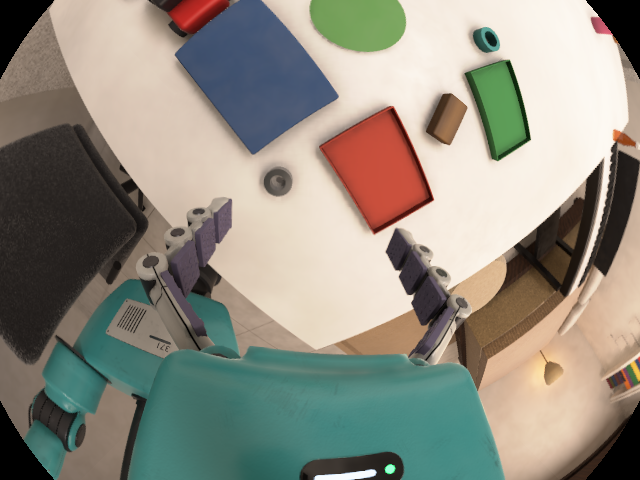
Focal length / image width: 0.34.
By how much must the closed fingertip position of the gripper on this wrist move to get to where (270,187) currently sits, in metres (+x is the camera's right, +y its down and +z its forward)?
(-0.058, -0.056, 0.110)

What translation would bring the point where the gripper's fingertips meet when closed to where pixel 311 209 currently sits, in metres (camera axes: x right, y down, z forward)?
(-0.007, -0.032, 0.144)

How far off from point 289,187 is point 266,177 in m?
0.031

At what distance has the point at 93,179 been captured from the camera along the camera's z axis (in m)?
0.364

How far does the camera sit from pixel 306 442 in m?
0.026

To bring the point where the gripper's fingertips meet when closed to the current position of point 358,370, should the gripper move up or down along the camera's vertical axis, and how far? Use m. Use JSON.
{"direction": "down", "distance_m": 0.041}

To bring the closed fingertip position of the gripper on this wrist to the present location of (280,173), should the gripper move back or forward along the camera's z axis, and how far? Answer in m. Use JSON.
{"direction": "forward", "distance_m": 0.101}

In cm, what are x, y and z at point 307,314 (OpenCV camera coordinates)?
(-2.5, 14.8, 41.1)

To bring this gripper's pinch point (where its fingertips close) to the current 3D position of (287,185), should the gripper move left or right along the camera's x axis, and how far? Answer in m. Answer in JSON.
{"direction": "left", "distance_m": 0.036}

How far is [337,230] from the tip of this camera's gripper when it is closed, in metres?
0.166

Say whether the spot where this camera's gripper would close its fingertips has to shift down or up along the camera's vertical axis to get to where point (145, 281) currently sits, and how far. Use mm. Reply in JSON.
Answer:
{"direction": "down", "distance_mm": 26}

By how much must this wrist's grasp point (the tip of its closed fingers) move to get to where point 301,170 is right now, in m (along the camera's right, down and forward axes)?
(-0.019, -0.079, 0.114)

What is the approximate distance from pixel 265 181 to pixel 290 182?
0.103ft

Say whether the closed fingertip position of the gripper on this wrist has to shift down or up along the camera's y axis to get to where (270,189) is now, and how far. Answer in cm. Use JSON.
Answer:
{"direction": "up", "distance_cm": 5.4}

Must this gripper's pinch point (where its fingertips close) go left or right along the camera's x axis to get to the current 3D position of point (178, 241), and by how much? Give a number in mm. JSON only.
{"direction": "left", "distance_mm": 61}

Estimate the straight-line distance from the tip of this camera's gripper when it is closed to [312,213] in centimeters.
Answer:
15.0

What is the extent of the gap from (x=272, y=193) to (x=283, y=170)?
1.31 inches

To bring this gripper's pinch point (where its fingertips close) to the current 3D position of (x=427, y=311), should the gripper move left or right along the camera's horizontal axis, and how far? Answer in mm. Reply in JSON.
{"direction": "right", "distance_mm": 61}

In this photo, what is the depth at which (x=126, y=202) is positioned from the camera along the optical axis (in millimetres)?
503

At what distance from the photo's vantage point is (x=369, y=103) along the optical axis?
0.723 ft
